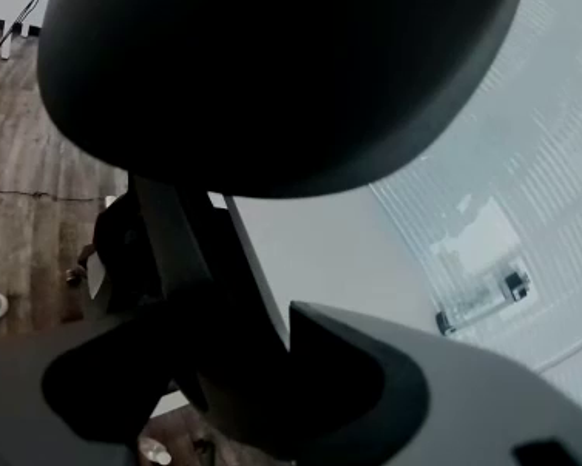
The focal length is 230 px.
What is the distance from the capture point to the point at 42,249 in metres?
0.645

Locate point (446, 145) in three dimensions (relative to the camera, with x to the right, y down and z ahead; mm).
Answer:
(467, -235, 613)

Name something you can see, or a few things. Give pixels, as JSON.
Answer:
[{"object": "dark strut", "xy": [170, 249]}]

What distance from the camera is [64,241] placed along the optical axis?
28.82 inches

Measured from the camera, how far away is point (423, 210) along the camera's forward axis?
670 millimetres

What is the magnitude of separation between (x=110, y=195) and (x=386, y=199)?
128.3 centimetres

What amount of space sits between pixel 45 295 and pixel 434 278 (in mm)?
1341

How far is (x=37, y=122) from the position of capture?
0.761 meters

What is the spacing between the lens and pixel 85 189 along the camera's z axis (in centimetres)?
89.5

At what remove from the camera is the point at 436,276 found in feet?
2.154

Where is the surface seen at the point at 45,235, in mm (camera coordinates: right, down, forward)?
(-1031, 58, 672)

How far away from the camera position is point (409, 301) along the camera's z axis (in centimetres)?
56.8

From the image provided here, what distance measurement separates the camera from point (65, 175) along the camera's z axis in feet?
2.725
